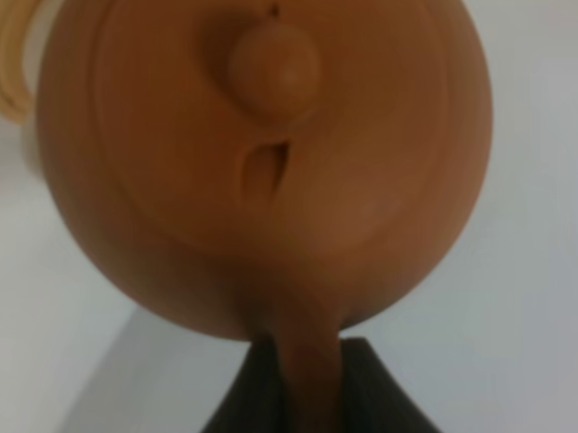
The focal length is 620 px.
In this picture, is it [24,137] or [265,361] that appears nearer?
[265,361]

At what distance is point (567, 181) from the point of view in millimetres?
398

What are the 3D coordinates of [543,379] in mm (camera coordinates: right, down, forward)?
(175, 112, 439)

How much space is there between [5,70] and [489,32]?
288 millimetres

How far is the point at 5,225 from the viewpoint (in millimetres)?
239

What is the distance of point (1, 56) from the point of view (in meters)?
0.17

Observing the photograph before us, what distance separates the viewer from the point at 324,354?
10.5 cm

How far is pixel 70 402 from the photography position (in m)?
0.43

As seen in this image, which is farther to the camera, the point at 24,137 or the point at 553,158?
the point at 553,158

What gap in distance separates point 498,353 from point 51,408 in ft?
0.98

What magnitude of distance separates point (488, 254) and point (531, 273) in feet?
0.10

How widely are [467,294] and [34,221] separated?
0.28 m

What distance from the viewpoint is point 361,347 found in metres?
0.11

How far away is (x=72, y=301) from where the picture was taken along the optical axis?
1.093ft

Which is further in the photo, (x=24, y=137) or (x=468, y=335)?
(x=468, y=335)

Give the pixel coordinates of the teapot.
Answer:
(262, 135)

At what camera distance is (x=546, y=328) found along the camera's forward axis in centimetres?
42.9

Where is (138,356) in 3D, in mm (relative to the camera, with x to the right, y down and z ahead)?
(-109, 102, 457)
